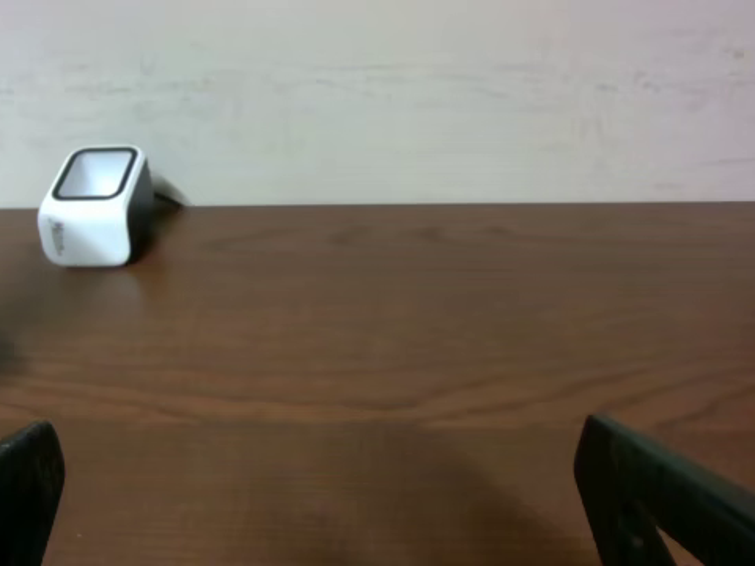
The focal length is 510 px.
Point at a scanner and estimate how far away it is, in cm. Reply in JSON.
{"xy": [96, 205], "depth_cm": 46.3}
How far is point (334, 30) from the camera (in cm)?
50.2
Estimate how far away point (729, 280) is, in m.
0.433
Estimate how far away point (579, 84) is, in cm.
51.5
